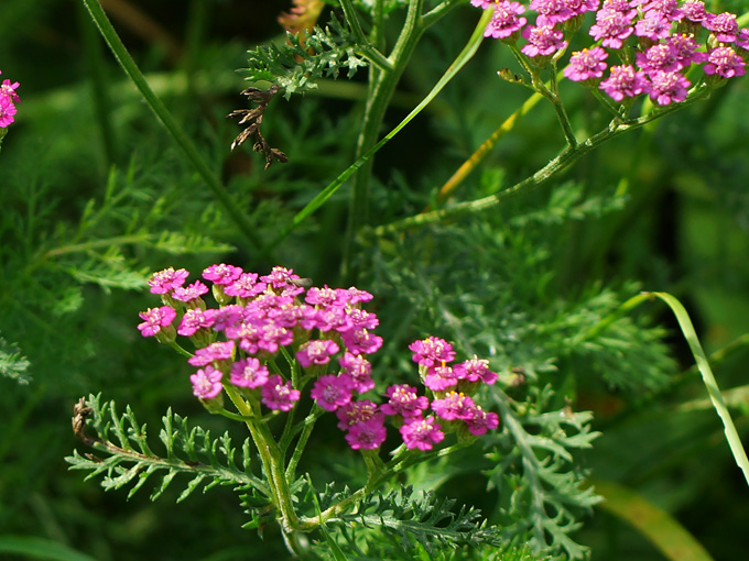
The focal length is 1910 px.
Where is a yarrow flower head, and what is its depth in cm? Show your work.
Location: (310, 354)
Edge pixels: (151, 292), (498, 420)
Size in pixels = sqrt((498 - 151)^2 + (420 - 292)^2) = 370 px
True size: about 6.1 cm
Distance = focal length * true size / size in pixels = 1910 * 6.1 / 370 = 31.5 cm
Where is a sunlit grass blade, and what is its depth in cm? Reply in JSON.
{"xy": [725, 419], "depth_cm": 32.5}
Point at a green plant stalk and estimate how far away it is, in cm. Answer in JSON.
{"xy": [128, 61], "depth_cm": 33.0}
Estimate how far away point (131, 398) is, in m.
0.426
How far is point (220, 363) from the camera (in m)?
0.308
